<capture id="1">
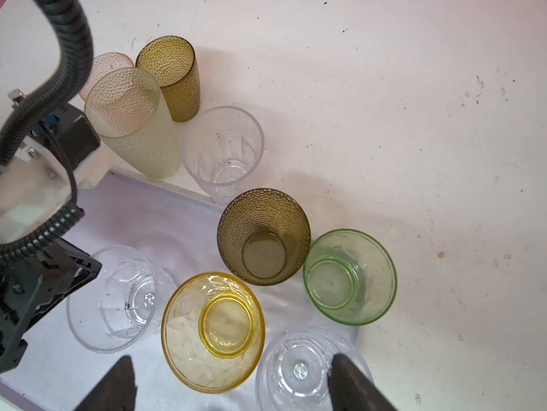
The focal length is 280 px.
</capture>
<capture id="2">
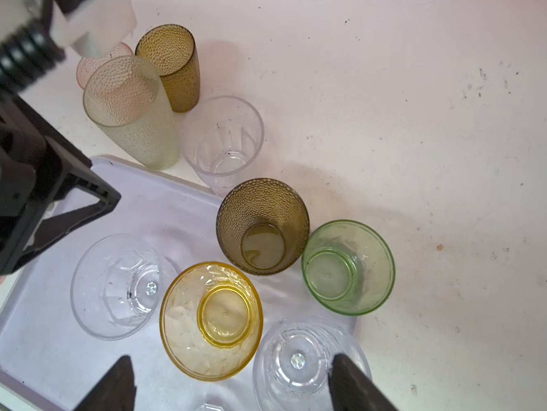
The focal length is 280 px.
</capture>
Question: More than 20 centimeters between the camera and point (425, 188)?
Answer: Yes.

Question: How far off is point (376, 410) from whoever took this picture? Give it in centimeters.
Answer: 7.2 centimeters.

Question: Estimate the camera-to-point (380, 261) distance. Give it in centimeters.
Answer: 26.0 centimeters.

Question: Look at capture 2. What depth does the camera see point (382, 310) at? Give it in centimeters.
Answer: 31.0 centimeters.

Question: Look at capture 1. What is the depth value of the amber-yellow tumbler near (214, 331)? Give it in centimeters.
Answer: 29.3 centimeters.

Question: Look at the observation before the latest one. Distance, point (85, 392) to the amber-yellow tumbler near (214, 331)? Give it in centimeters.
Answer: 15.3 centimeters.

